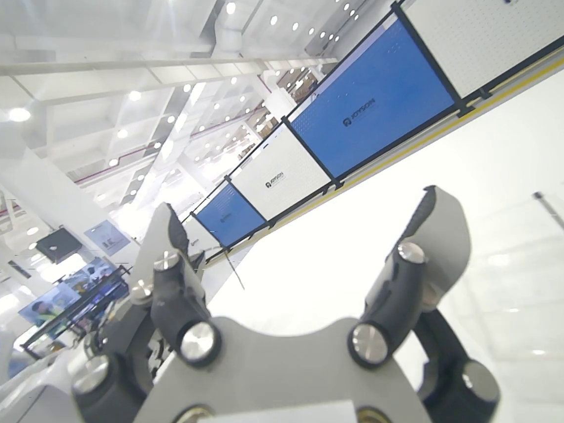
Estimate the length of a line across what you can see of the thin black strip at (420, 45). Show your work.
True size ≈ 110.3 cm
Edges: (392, 4), (466, 112)
Size in the image = √((466 − 392)² + (112 − 4)²) = 131 px
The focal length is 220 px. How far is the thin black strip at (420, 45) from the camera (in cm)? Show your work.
Depth = focal length × true size / size in the image = 220 × 110.3 / 131 = 185.2 cm
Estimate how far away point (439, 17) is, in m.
1.66
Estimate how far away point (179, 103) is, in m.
7.93
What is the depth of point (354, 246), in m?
0.39
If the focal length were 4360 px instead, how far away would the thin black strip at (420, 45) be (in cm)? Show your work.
Depth = focal length × true size / size in the image = 4360 × 110.3 / 131 = 3671.1 cm
